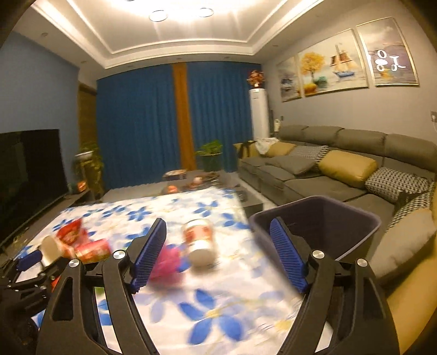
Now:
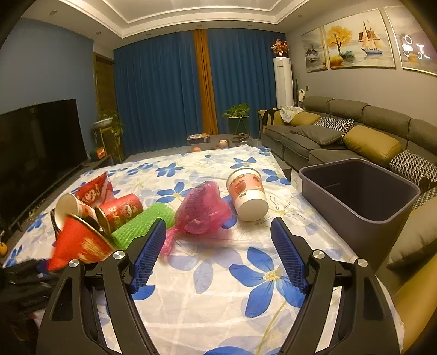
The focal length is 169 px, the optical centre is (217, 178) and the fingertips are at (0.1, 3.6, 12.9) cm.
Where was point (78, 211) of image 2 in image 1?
[59, 252]
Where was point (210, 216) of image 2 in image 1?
[161, 263]
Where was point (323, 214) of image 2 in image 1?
[272, 257]
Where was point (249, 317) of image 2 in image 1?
[191, 344]
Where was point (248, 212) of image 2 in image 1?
[197, 259]
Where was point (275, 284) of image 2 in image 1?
[215, 320]
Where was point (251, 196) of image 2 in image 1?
[198, 246]
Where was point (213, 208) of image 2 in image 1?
[165, 256]
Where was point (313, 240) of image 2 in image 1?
[256, 283]
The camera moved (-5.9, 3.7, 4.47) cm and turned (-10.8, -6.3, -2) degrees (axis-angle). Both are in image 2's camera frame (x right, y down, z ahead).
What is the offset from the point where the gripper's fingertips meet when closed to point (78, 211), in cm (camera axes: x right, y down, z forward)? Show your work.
Match in image 1: (59, 252)
Lens distortion: too large to triangulate
Estimated depth ~ 21.2 cm
Right of the camera ~ -23.7 cm
Down from the camera ~ 5.7 cm
Offset = (right, down, depth) - fingertips = (-23.7, 5.7, 21.2) - (0.1, 3.6, 12.9) = (-23.8, 2.1, 8.3) cm
Between the fingers? no
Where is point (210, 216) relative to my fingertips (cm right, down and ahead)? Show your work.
Match in image 1: (161, 263)
Lens distortion: too large to triangulate
Estimated depth ~ 21.9 cm
Right of the camera = (x - centre x) * depth / focal length = (210 - 217) * 21.9 / 169 = -0.9 cm
Down from the camera = (y - centre y) * depth / focal length = (216 - 178) * 21.9 / 169 = 4.9 cm
Offset = (right, down, depth) - fingertips = (-0.9, 4.9, 21.9) - (0.1, 3.6, 12.9) = (-1.0, 1.3, 9.0) cm
Between the fingers? no
